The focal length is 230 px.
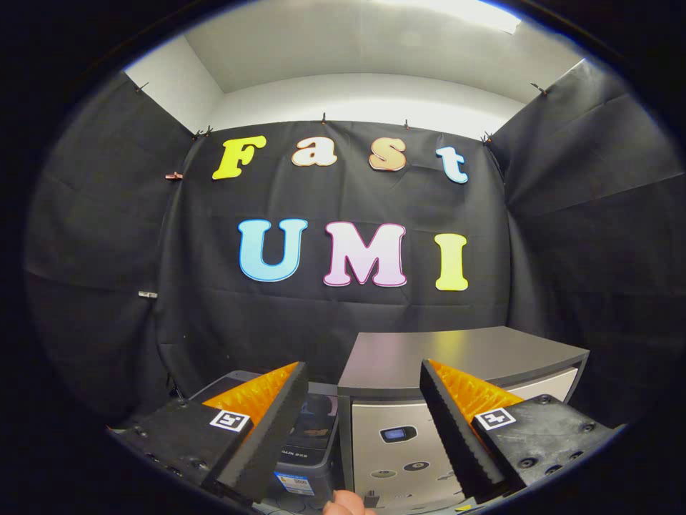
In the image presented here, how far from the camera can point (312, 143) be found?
1.104 m

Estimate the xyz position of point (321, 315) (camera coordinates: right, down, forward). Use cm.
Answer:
(-9.2, 26.7, 92.7)

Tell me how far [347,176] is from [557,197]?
0.966 m

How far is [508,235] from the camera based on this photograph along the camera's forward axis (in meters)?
0.965

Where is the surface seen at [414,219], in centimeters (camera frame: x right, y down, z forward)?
(32.6, -20.3, 103.8)

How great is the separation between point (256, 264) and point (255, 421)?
94.8cm

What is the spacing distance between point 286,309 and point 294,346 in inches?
7.15

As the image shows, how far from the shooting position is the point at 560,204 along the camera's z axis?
61.0 cm

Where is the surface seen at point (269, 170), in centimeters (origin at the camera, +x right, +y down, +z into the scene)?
(-37.4, -49.7, 106.0)

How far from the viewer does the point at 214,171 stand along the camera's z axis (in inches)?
41.29

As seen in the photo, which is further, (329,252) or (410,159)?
(410,159)

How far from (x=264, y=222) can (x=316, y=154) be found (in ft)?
1.570

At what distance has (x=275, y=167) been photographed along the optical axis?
41.90 inches

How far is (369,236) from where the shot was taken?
1.008 m

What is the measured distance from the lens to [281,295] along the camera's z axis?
3.065 feet

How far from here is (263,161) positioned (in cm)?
107.2

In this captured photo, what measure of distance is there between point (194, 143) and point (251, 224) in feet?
2.787

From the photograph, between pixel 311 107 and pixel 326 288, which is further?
pixel 311 107

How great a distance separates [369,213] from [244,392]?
1.000 metres

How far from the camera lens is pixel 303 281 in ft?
3.123
